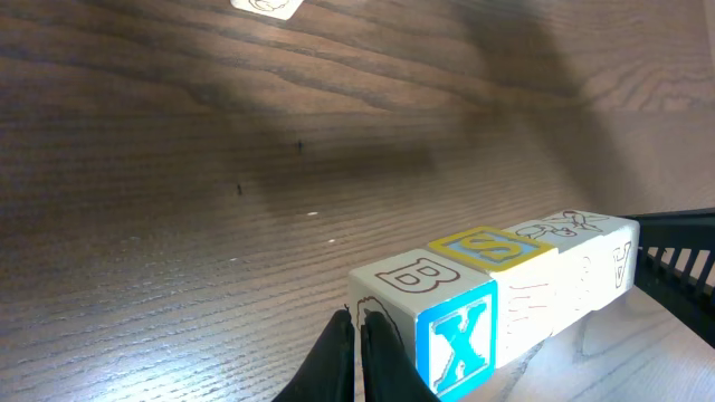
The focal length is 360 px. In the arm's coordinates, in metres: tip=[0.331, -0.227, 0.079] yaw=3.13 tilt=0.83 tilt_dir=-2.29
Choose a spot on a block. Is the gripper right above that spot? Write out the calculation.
Block: at (436, 297)
Where the gripper would land: (249, 296)
Gap right in the picture ≈ 0.011 m
Gap up in the picture ≈ 0.009 m
Picture right, in the arm's axes = (cos(yaw), sin(yaw)) = (cos(3.13), sin(3.13)) = (-1.000, 0.012)
Picture up, in the arm's axes = (-sin(yaw), cos(yaw)) = (-0.012, -1.000)
Move = gap right × picture right + gap up × picture up = 0.011 × (-1.000, 0.012) + 0.009 × (-0.012, -1.000) = (-0.011, -0.009) m
Goal = tip + move = (0.331, -0.227) + (-0.011, -0.009) = (0.320, -0.236) m
Length of the move = √((-0.011)² + (-0.009)²) = 0.014 m
Lined up (within 0.02 m)? 0.014 < 0.02, so yes
